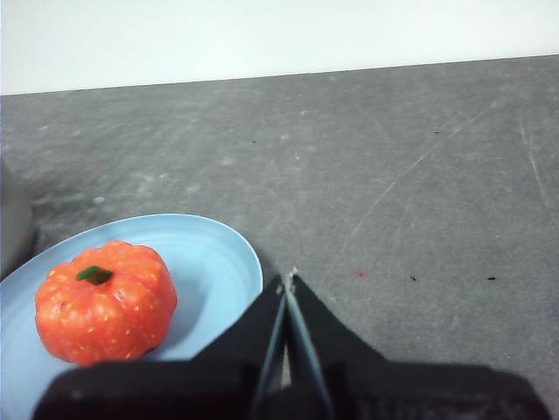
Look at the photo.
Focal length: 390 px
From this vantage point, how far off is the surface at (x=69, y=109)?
~70.1 cm
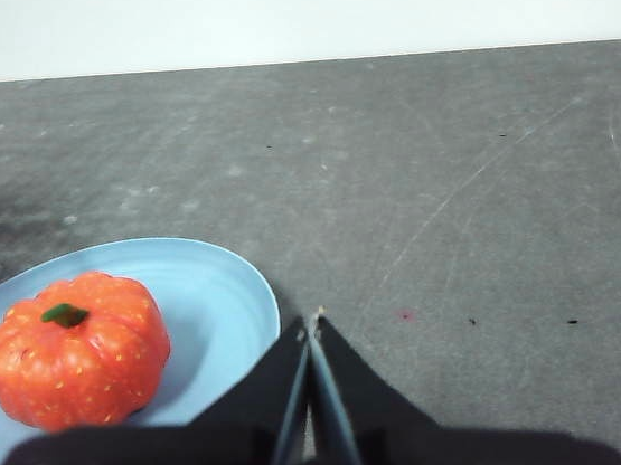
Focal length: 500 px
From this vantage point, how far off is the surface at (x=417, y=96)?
~57.7 cm
